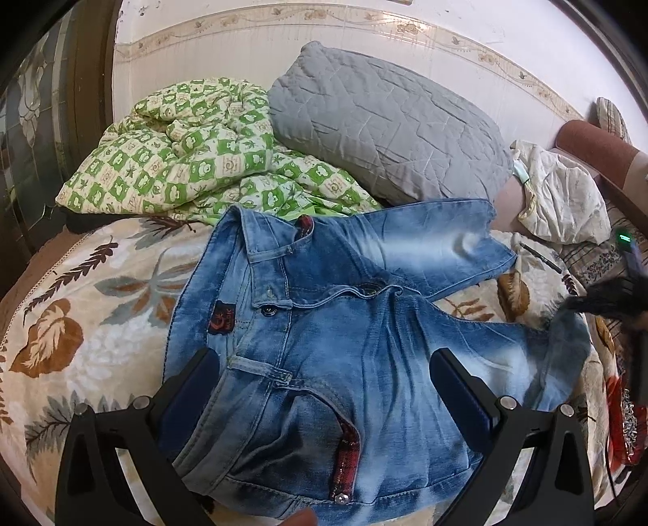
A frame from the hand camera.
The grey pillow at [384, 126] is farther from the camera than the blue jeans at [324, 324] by 0.17 m.
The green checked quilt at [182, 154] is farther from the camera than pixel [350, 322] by 0.13 m.
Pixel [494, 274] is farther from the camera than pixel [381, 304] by 0.12 m.
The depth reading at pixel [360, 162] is 0.42 m.
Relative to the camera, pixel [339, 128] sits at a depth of 0.41 m.
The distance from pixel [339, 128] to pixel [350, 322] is 0.37 m.
